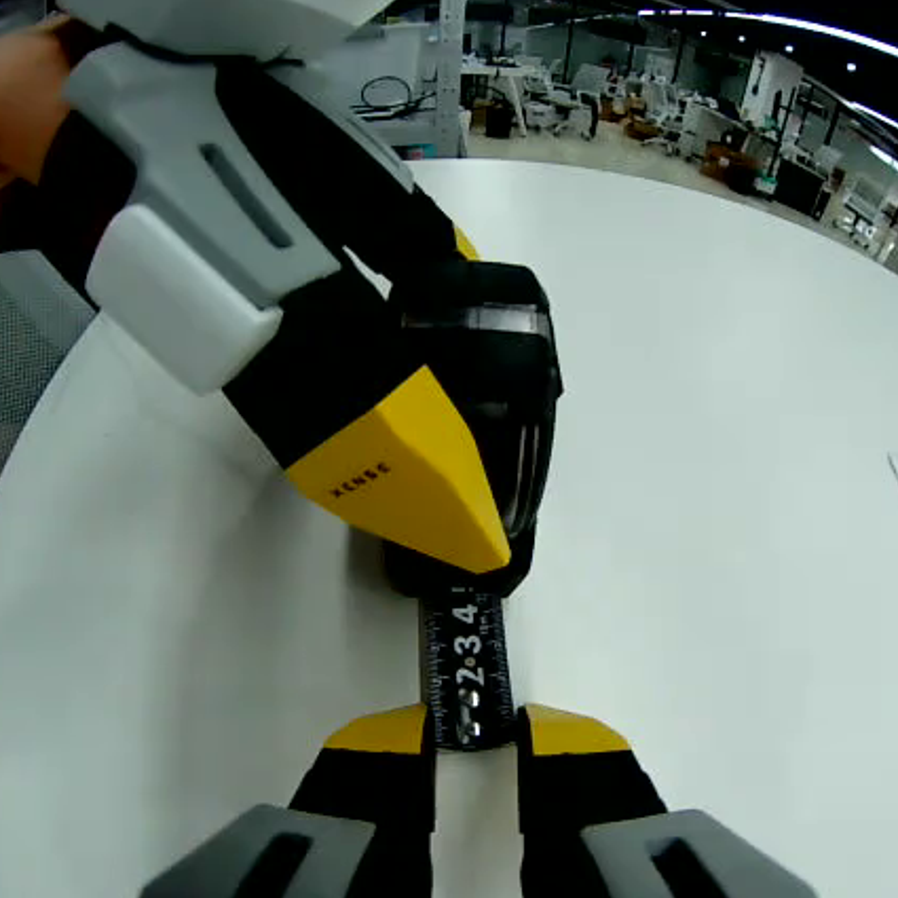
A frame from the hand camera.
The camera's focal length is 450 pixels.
**Question:** Looking at the tape measure at pixel 463,649, how wide is it?
**Answer:** 2.3cm

**Question:** From the camera, how far is the tape measure at pixel 463,649?
**Answer:** 11.7cm

